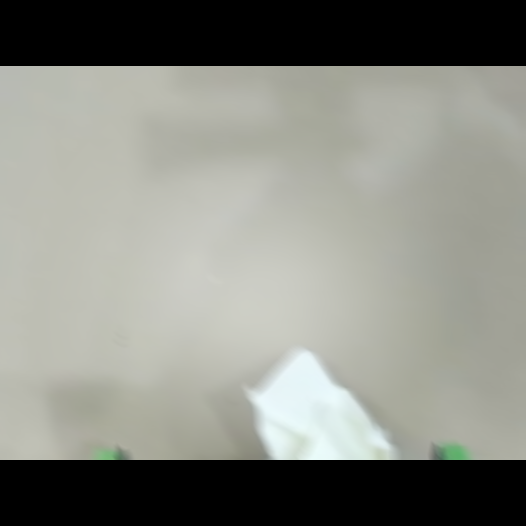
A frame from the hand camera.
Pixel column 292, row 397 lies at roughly 13.7 centimeters from the camera.
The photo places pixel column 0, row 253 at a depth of 14.7 centimeters.
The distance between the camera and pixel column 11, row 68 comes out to 13.4 centimeters.
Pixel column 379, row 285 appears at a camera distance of 14.2 centimeters.
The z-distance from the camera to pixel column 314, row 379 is 14.0 centimeters.
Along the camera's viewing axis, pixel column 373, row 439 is 13.5 centimeters out.
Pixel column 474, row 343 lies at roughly 14.3 centimeters from the camera.
